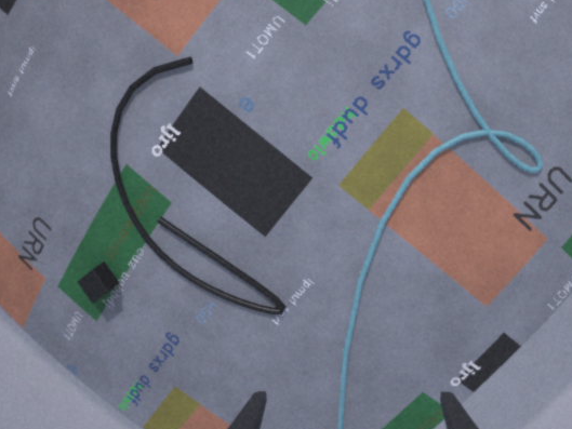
between point x=470, y=132 and point x=310, y=385 which is further from camera
Options: point x=470, y=132 | point x=310, y=385
point x=310, y=385
How far would I have to move to get from point x=540, y=310 to the block located at x=97, y=282 in a straight line?
Options: 42.3cm | 66.7cm | 105.3cm
42.3cm
Tell me the distance between the camera and the block located at x=97, y=282.
Options: 64.3cm | 42.5cm
42.5cm
What distance separates point x=233, y=145 from point x=470, y=132?
Options: 9.3cm | 20.3cm
20.3cm
Please give distance of point x=32, y=185 from point x=486, y=357.
Options: 48.8cm | 30.0cm
48.8cm
What depth does the camera see point x=233, y=145 at?
Options: 40.2cm | 78.8cm
40.2cm
Does point x=486, y=357 lie beyond 30cm of the camera?
Options: Yes | No
Yes
Judging from the image, how far is point x=172, y=268 from point x=310, y=385?
Options: 70.9cm | 35.3cm | 17.6cm
17.6cm
